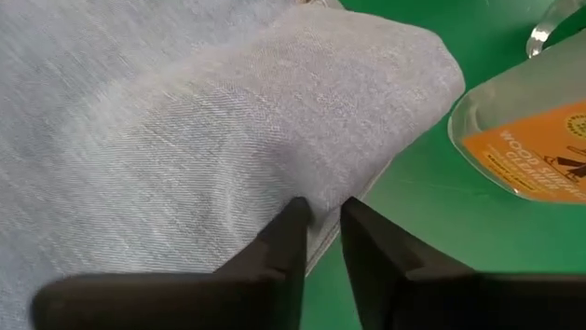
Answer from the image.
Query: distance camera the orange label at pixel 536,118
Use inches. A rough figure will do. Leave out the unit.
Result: 5
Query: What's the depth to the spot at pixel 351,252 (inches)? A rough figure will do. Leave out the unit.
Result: 4
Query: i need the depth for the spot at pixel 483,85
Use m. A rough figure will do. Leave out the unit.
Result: 0.18
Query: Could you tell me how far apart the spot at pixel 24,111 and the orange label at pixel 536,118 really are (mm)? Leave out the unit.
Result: 234
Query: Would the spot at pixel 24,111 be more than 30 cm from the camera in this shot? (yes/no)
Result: no
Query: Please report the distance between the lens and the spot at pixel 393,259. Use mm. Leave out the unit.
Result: 66
